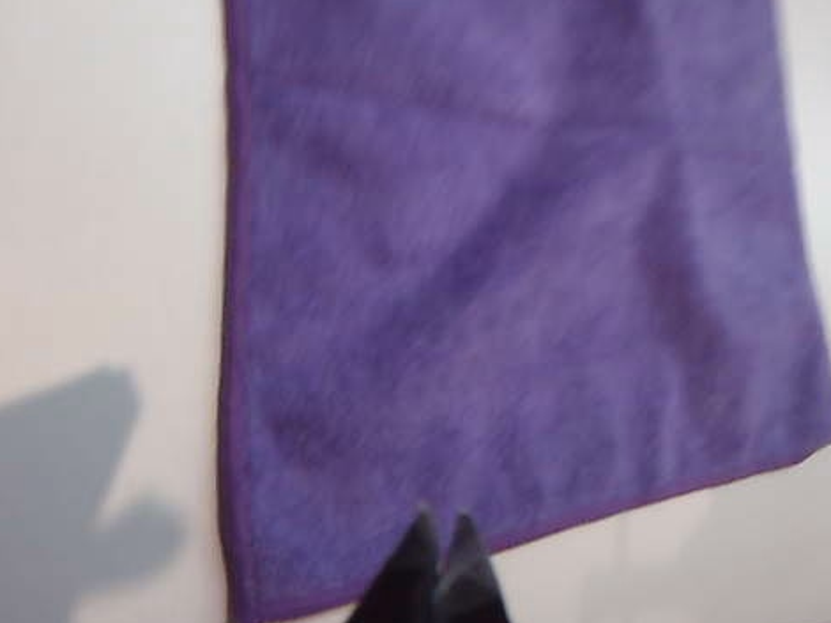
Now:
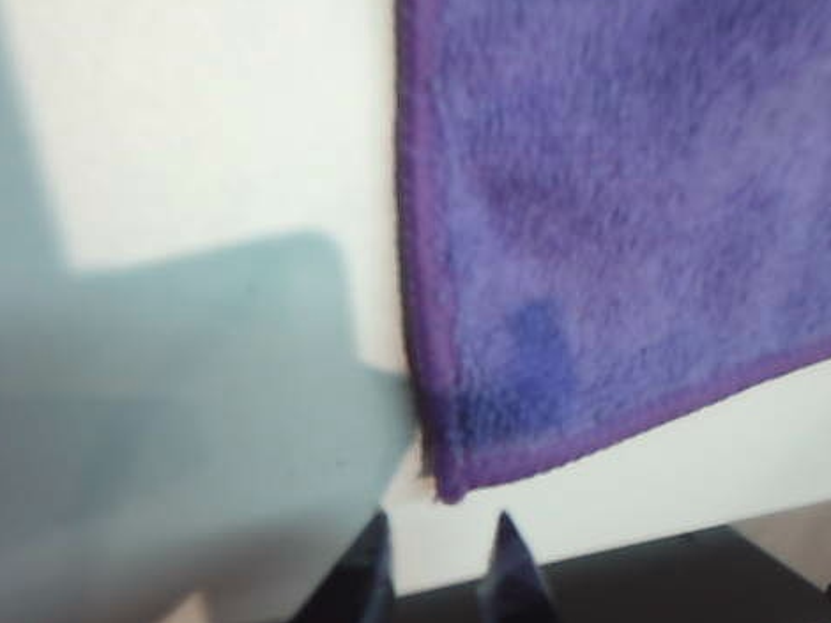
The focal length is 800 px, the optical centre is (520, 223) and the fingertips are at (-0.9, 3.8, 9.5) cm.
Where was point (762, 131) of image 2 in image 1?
[437, 390]
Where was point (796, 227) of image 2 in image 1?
[474, 453]
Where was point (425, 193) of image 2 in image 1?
[235, 425]
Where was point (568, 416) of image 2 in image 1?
[325, 577]
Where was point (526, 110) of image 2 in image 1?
[295, 379]
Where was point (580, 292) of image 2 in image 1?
[333, 493]
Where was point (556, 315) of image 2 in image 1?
[318, 507]
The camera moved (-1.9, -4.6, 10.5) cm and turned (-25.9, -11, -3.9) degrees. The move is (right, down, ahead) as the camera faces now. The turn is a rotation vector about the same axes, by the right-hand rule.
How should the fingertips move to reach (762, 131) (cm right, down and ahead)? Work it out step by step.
In image 1: (437, 390)
Lens distortion: small
Corrected for the turn = (437, 390) rotated by (25.9, 11, 3.9) degrees = (595, 20)
Shift in x = 595 - 762 = -167 px
Pixels from centre = 595 - 520 = 75 px
Depth = (focal length * move right - pixels from centre * move ahead) / shift = (800 * (-1.9) - 75 * 10.5) / (-167) = (-1520 - 787.5) / (-167) = -2307.5 / (-167) = 13.8 cm
Right of the camera = (x - centre x) * depth / focal length = (762 - 520) * 13.8 / 800 = 4.2 cm
Down from the camera = (y - centre y) * depth / focal length = (131 - 223) * 13.8 / 800 = -1.6 cm
Offset = (right, down, depth) - fingertips = (4.2, -1.6, 13.8) - (-0.9, 3.8, 9.5) = (5.1, -5.4, 4.3) cm
Between the fingers? no
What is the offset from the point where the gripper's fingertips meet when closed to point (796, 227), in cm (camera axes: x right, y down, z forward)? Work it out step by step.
In image 1: (474, 453)
Lens distortion: small
Corrected for the turn = (474, 453) rotated by (25.9, 11, 3.9) degrees = (627, 85)
Shift in x = 627 - 796 = -169 px
Pixels from centre = 627 - 520 = 107 px
Depth = (focal length * move right - pixels from centre * move ahead) / shift = (800 * (-1.9) - 107 * 10.5) / (-169) = (-1520 - 1123.5) / (-169) = -2643.5 / (-169) = 15.6 cm
Right of the camera = (x - centre x) * depth / focal length = (796 - 520) * 15.6 / 800 = 5.4 cm
Down from the camera = (y - centre y) * depth / focal length = (227 - 223) * 15.6 / 800 = 0.1 cm
Offset = (right, down, depth) - fingertips = (5.4, 0.1, 15.6) - (-0.9, 3.8, 9.5) = (6.3, -3.7, 6.1) cm
Between the fingers? no
